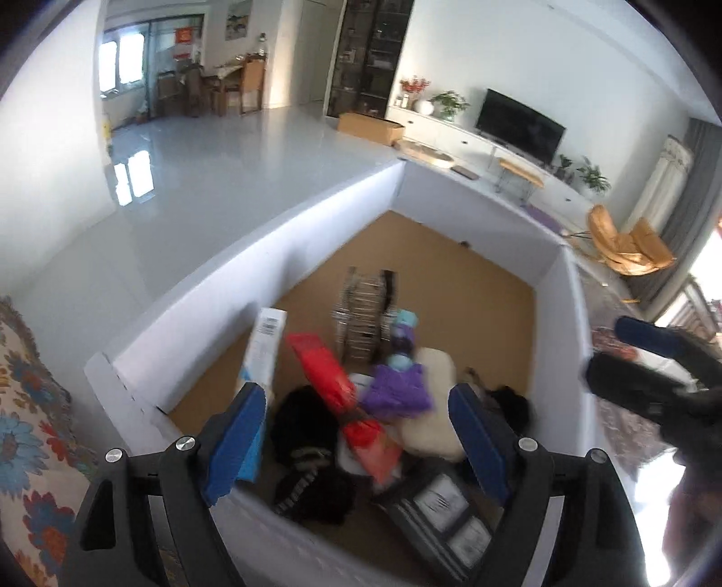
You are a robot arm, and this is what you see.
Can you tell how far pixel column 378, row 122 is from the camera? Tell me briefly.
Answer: The z-distance from the camera to pixel column 378, row 122 is 2247 mm.
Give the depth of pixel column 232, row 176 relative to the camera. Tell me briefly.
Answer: The distance between the lens and pixel column 232, row 176 is 1648 mm.
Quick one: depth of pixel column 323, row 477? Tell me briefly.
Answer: In camera coordinates, pixel column 323, row 477 has a depth of 165 mm.
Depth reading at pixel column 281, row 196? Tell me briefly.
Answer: Pixel column 281, row 196 has a depth from the camera of 1546 mm.
